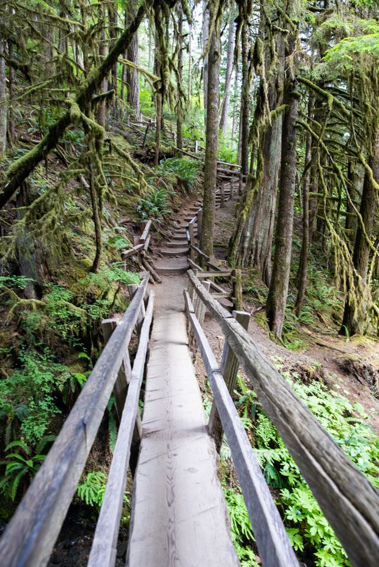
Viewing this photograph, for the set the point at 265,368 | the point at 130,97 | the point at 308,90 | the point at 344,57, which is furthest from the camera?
the point at 130,97

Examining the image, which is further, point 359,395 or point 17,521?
point 359,395

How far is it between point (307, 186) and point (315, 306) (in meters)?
5.16

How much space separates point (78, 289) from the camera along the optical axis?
6.53 metres

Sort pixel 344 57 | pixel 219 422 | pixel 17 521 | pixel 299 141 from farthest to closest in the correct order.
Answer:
pixel 299 141 → pixel 344 57 → pixel 219 422 → pixel 17 521

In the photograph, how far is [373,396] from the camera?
23.6 feet

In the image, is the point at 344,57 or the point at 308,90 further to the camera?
the point at 308,90

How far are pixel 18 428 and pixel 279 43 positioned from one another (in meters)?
12.2

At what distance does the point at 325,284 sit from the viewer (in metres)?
13.6

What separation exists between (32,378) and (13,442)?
885mm

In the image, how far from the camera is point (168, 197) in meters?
16.7

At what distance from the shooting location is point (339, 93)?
7.81 meters

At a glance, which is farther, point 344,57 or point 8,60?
point 8,60

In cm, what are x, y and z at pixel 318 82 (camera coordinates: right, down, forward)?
(383, -598, 888)

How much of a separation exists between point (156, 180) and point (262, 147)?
24.3 feet

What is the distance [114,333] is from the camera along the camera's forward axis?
8.03 feet

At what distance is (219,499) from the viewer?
2.35m

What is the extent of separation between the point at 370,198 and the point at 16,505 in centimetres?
1039

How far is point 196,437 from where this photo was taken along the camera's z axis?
301cm

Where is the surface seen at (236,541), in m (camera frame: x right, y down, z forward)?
(0.51, 2.82, 3.30)

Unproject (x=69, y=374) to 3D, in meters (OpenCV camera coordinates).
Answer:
(-1.96, 1.48, 4.86)

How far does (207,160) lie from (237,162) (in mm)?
19238

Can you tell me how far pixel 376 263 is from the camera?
8.72 metres
